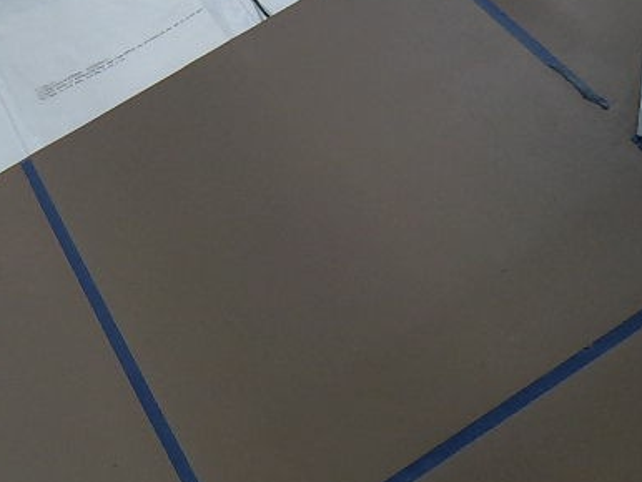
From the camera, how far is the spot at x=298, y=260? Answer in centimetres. 57.3
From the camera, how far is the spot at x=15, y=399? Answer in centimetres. 55.1
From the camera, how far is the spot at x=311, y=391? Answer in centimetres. 52.2
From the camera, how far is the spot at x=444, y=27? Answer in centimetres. 66.4
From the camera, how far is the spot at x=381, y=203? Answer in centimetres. 58.6
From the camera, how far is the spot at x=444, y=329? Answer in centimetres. 53.0
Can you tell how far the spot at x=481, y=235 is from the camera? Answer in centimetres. 56.1
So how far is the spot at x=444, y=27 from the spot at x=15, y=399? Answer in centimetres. 45.4
